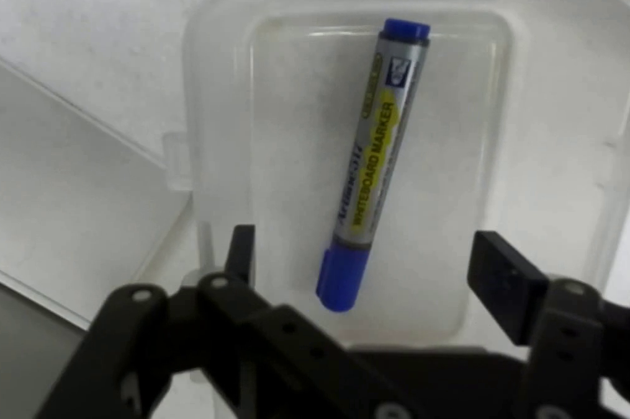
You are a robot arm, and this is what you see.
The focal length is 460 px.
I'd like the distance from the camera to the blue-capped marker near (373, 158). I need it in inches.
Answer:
7.1 in or so.
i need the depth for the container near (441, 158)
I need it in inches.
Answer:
About 7.9 in from the camera.
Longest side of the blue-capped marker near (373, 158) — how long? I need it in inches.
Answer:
Probably 5.0 in.
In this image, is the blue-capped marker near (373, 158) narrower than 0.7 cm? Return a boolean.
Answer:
false
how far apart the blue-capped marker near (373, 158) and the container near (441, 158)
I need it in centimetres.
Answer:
The distance is about 3.9 cm.
